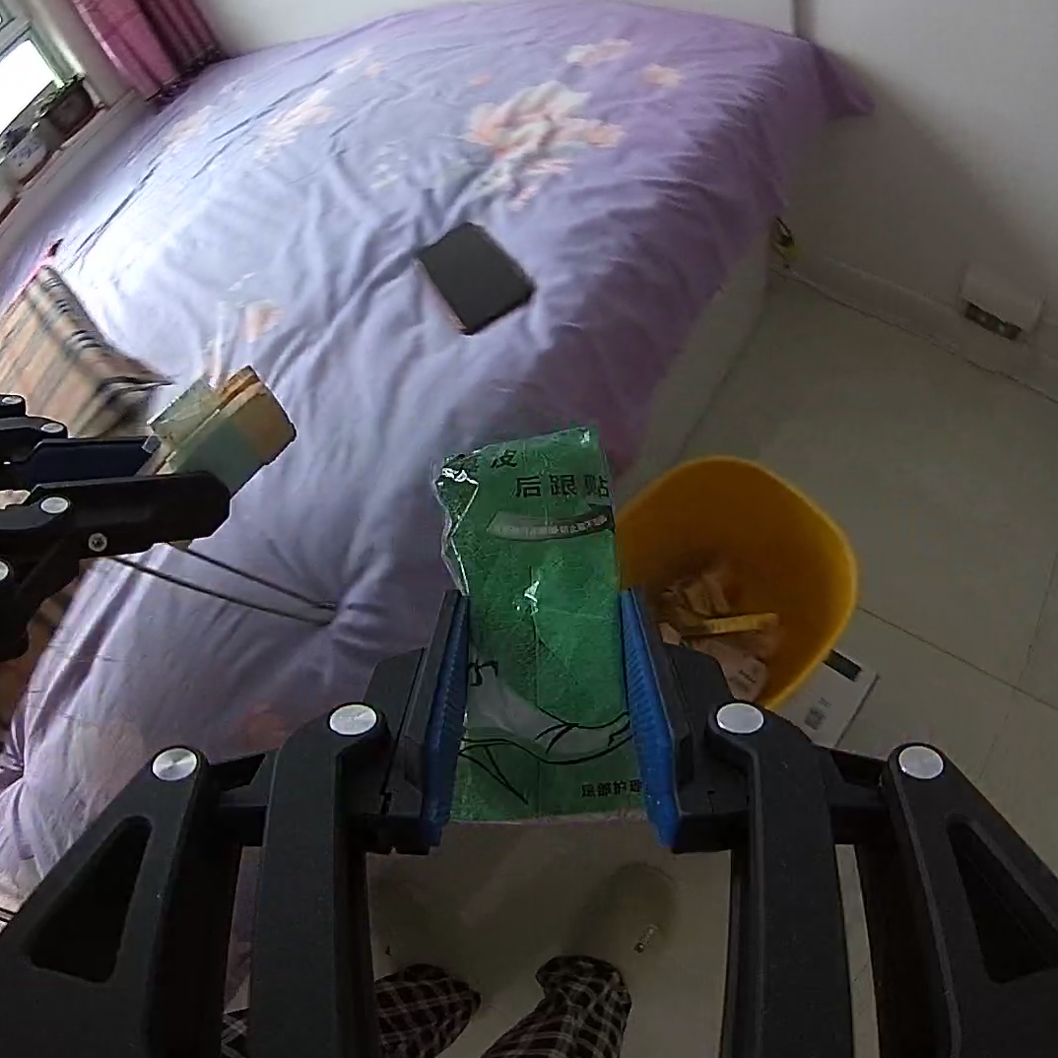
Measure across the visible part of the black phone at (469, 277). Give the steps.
True span ≈ 7.6 cm
Opposite edges: (439, 297), (507, 254)
Apparent span = sqrt((507 - 439)^2 + (297 - 254)^2) = 80 px
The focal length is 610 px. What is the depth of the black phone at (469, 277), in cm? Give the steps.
Depth = focal length * true span / apparent span = 610 * 7.6 / 80 = 58.0 cm
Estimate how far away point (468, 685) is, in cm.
11.1
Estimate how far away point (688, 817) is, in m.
0.063
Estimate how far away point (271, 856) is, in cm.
5.0
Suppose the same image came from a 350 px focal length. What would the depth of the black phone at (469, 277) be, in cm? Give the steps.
Depth = focal length * true span / apparent span = 350 * 7.6 / 80 = 33.2 cm
